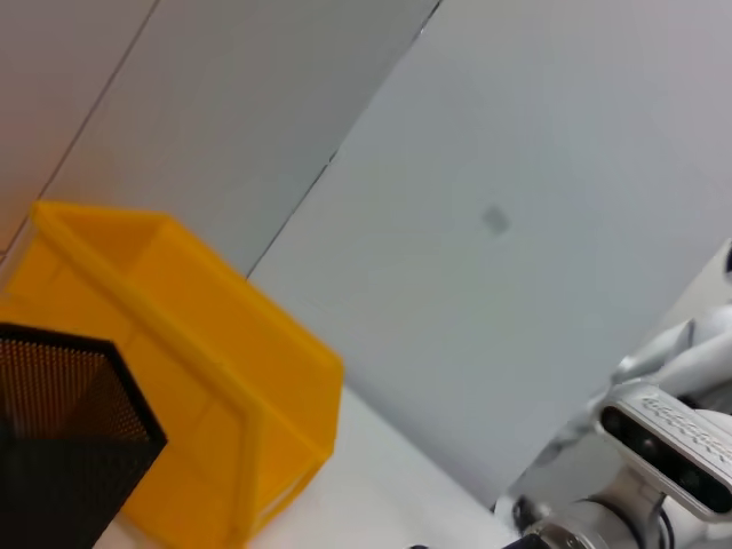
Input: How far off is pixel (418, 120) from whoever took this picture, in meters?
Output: 0.788 m
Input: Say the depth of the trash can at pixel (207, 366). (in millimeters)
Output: 378 mm
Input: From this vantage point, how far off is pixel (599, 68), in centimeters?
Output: 73.6 cm
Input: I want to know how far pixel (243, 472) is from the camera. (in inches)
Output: 15.0 in
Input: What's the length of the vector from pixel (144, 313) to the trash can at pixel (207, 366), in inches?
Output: 1.9 in
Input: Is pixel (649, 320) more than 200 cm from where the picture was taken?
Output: no
